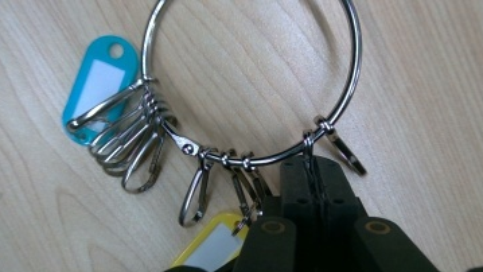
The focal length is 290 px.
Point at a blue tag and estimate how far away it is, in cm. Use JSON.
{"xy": [109, 68], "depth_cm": 12.1}
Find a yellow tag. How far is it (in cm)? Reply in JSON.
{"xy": [214, 248], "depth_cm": 13.1}
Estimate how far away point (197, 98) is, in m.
0.126
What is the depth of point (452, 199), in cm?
13.4
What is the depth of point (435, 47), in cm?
12.6
